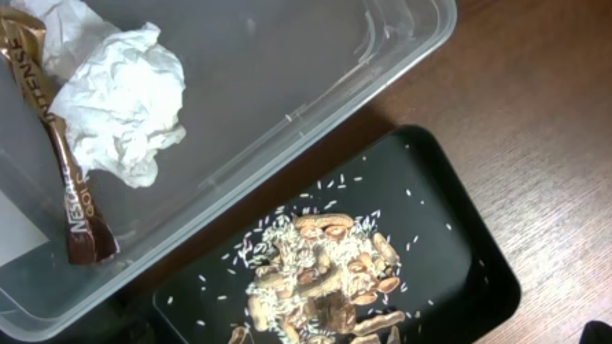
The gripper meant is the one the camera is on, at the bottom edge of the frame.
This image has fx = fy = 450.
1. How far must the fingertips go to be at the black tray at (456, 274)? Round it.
roughly 32 centimeters
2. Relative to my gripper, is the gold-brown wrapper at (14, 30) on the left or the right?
left
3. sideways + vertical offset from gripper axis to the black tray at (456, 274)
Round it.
right by 8 centimeters, down by 17 centimeters
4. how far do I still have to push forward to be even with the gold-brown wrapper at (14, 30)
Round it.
roughly 21 centimeters
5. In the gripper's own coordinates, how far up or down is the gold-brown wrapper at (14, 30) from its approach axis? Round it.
up by 4 centimeters
